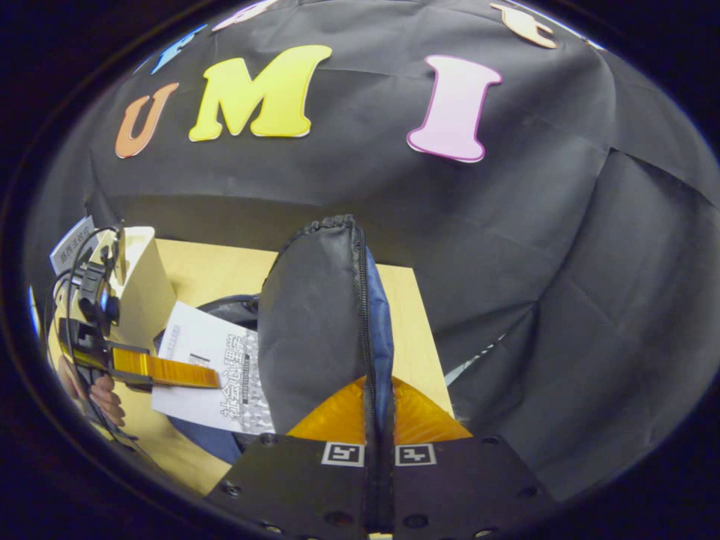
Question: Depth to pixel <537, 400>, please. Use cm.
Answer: Roughly 52.4 centimetres.

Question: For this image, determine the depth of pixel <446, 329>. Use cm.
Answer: Its depth is about 81.0 centimetres.

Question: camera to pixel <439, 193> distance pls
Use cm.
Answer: Roughly 53.7 centimetres.

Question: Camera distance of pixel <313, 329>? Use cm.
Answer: Looks like 15.5 centimetres.

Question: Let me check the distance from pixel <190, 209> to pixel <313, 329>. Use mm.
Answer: About 693 millimetres.

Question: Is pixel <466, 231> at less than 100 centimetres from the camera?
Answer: Yes

